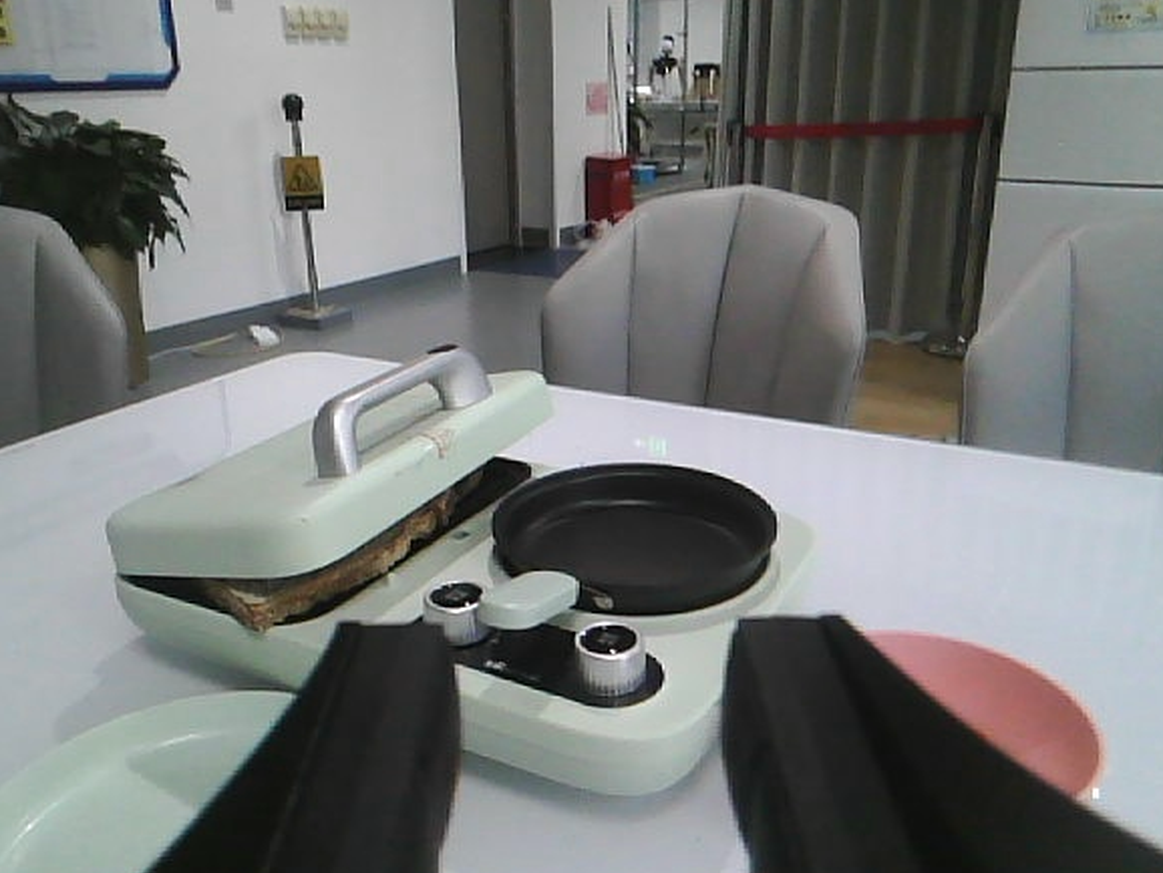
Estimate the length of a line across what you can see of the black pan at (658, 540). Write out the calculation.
Actual span ≈ 15.4 cm
Opposite edges: (495, 540), (773, 540)
Span in pixels = 773 − 495 = 278 px
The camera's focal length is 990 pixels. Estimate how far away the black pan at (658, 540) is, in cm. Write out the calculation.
Depth = focal length × actual span ÷ span in pixels = 990 × 15.4 ÷ 278 = 54.8 cm
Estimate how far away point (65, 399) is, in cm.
145.7
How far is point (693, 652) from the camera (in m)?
0.474
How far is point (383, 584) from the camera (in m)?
0.544
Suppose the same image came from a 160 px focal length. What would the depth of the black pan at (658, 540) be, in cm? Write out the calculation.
Depth = focal length × actual span ÷ span in pixels = 160 × 15.4 ÷ 278 = 8.9 cm
